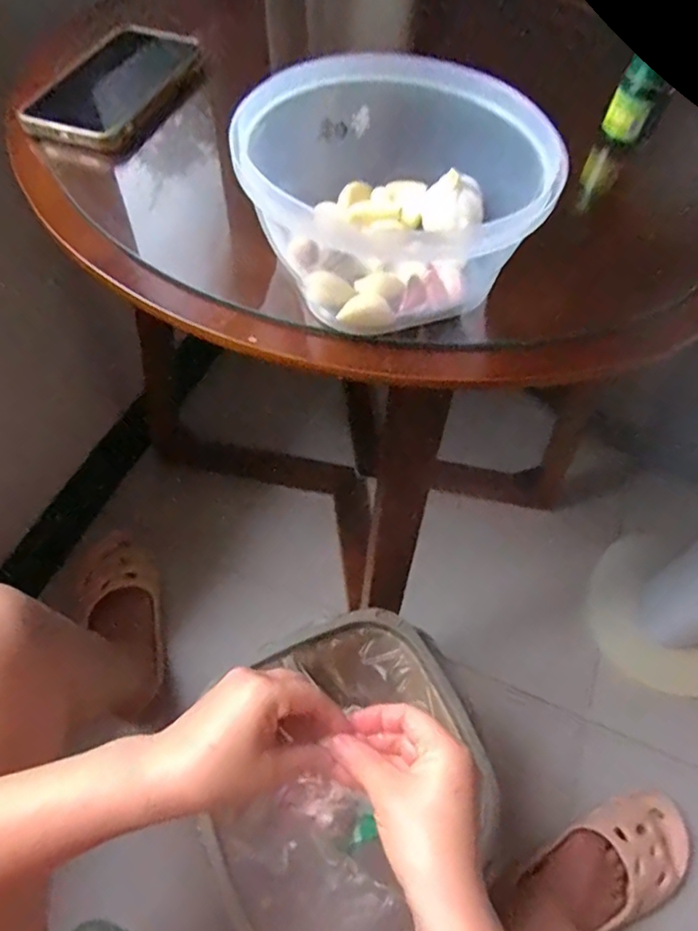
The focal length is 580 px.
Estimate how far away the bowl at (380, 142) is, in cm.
32.0
